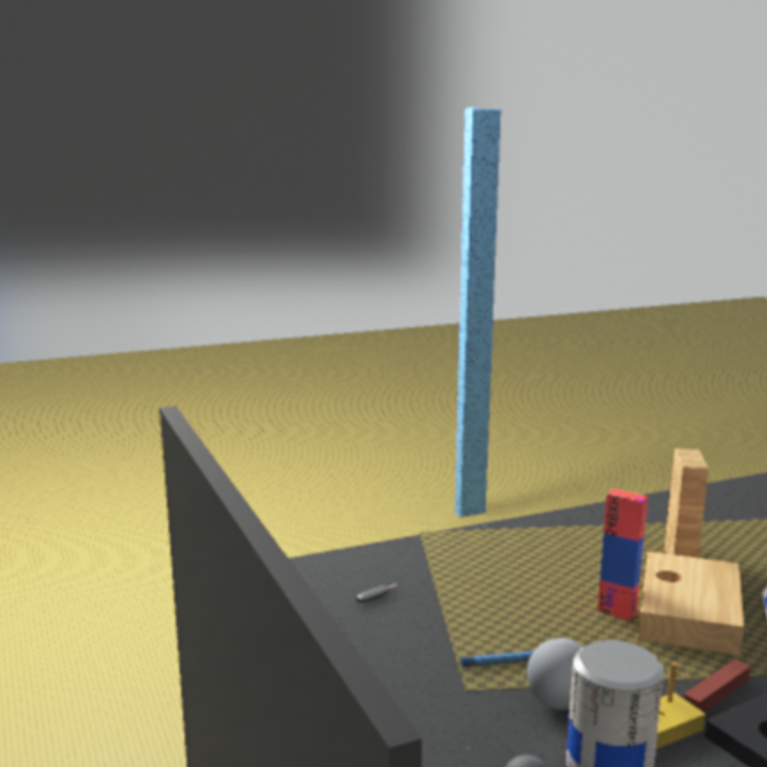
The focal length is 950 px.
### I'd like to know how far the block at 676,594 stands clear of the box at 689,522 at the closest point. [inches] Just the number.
1

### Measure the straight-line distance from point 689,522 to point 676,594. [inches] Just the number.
5

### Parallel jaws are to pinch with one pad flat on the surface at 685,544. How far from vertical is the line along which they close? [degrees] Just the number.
90

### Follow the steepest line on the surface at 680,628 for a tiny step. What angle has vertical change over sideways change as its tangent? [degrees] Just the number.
90

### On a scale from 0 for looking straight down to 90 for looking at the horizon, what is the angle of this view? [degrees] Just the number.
74

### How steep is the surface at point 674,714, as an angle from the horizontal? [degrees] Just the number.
1

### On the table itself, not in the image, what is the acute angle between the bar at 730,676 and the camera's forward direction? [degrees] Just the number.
49

